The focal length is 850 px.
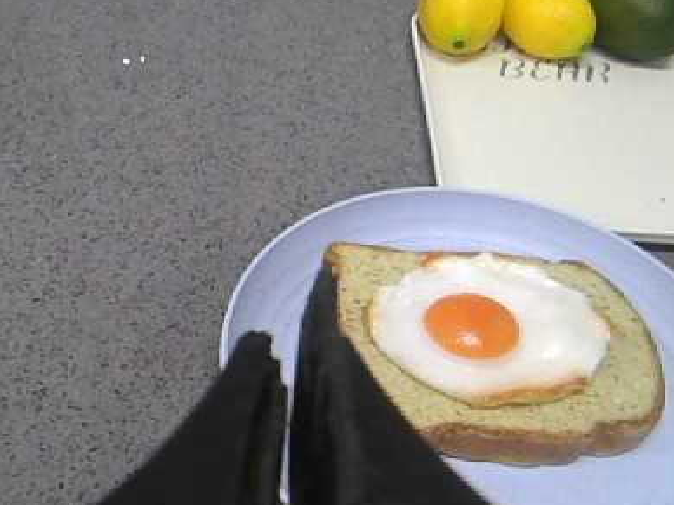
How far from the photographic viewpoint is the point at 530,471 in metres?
0.36

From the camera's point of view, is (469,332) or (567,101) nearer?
(469,332)

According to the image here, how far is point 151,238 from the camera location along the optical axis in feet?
1.47

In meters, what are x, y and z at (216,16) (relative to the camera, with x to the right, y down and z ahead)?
(-0.092, -0.181, 0.640)

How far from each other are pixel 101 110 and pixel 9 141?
0.199 feet

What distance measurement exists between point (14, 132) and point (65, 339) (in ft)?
0.58

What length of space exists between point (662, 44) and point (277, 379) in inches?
22.32

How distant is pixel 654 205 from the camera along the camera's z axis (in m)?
0.50

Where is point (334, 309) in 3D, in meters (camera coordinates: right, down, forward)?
(0.000, 0.008, 0.122)

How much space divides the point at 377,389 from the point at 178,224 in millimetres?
367

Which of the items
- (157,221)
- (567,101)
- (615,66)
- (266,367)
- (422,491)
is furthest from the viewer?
(615,66)

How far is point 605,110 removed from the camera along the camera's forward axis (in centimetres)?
57.9

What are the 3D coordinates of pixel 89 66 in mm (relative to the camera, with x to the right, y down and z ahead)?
(-169, -126, 569)

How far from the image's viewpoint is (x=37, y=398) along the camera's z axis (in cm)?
36.6

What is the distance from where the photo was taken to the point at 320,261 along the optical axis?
423mm

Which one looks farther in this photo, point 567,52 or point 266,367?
point 567,52

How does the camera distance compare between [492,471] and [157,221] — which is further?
[157,221]

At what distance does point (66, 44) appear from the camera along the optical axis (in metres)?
0.59

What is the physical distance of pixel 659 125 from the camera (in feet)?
1.87

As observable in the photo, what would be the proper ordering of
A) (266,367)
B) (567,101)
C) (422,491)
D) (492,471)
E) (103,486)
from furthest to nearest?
(567,101)
(492,471)
(103,486)
(266,367)
(422,491)

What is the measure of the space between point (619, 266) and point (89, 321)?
0.26m

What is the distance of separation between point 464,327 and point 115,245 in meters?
0.19

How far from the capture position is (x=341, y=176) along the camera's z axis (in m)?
0.50
